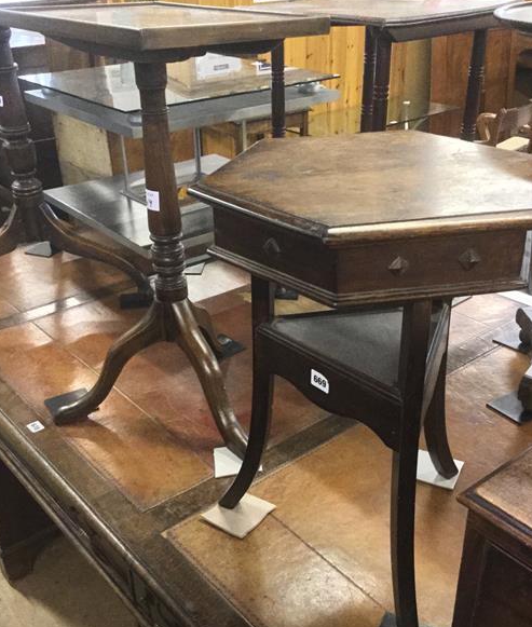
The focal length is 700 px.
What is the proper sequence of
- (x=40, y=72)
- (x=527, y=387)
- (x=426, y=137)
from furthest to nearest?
1. (x=40, y=72)
2. (x=527, y=387)
3. (x=426, y=137)

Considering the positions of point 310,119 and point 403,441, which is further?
point 310,119

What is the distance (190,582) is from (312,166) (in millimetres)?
733

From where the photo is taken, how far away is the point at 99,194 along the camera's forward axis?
2412 millimetres

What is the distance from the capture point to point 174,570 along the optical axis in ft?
4.07

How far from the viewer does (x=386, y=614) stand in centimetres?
114

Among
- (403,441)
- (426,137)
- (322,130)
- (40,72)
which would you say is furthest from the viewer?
(322,130)

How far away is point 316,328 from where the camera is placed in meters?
1.13

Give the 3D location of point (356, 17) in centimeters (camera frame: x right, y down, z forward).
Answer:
(22, -72, 172)

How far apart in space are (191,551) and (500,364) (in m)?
1.01

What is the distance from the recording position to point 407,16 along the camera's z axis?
1.72 meters

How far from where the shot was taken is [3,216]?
10.8 ft

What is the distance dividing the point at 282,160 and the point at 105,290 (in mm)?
1352

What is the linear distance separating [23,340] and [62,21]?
967mm

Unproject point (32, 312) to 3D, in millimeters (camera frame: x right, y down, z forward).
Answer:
(-726, -3, 2198)

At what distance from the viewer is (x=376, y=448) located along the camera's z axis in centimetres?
156

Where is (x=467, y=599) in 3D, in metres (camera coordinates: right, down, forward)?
(0.23, 0.33, 0.80)

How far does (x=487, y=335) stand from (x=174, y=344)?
90cm

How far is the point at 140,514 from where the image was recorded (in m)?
1.37

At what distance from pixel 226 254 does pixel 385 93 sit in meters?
1.04

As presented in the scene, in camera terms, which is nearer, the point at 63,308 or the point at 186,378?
the point at 186,378

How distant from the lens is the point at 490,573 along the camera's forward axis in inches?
29.9
